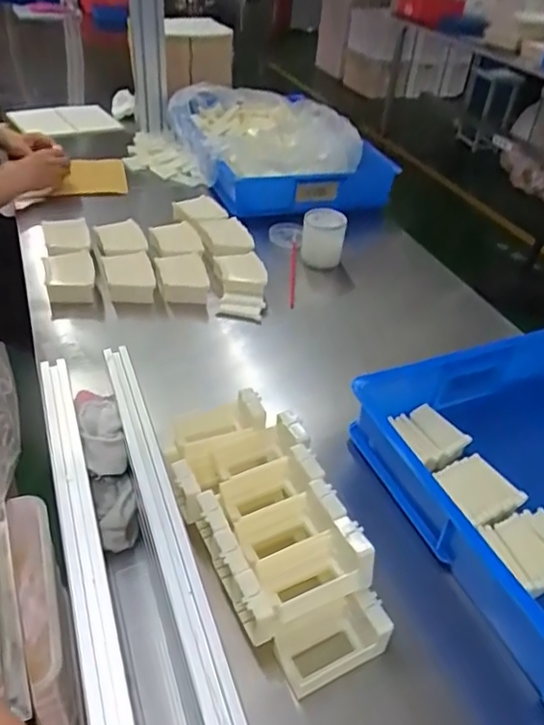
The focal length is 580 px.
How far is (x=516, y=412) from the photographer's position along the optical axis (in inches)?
35.21

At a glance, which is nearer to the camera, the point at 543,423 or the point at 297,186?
the point at 543,423

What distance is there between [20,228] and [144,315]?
1.689ft

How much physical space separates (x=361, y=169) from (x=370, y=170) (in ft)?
0.068

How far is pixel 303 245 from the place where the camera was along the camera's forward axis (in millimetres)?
1184

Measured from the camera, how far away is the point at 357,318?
218.7cm

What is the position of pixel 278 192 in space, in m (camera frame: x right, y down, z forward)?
(0.014, -0.382, 1.309)

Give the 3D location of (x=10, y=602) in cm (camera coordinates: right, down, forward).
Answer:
(-34.6, 31.7, 76.8)

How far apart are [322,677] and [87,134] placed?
1.907 m

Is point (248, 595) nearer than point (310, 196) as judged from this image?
Yes

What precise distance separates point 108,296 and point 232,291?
0.227m

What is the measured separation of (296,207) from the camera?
1.364 meters

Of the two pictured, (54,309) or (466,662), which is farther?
(54,309)

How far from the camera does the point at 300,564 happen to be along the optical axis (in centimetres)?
57.1

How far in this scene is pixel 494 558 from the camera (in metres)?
0.630

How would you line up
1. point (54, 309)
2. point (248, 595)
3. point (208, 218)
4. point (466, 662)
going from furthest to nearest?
point (208, 218) → point (54, 309) → point (466, 662) → point (248, 595)

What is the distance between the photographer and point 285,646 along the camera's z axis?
1.859ft

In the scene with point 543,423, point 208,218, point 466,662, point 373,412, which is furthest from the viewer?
point 208,218

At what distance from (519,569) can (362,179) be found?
39.03 inches

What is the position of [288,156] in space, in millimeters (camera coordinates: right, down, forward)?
(38, -471, 1330)

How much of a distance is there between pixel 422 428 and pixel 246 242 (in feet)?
1.857

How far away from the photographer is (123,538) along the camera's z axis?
23.92 inches

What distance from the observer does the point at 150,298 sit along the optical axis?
1068mm
